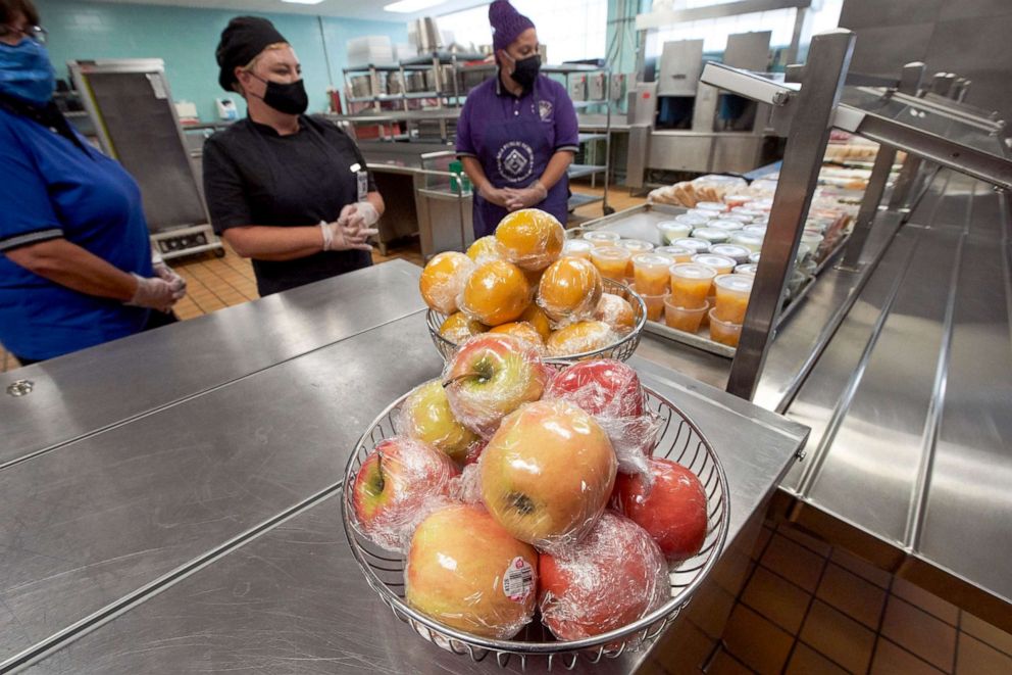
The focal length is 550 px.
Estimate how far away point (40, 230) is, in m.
0.798
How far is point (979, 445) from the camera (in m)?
0.620
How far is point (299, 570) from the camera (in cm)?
45.1
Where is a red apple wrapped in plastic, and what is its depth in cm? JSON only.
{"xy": [548, 474], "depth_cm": 32.9}
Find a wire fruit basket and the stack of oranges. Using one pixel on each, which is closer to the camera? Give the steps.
Wire fruit basket: at (537, 634), depth ≈ 37.8 cm
Stack of oranges: at (526, 290), depth ≈ 57.7 cm
Comparison: 37.8 < 57.7
Answer: wire fruit basket
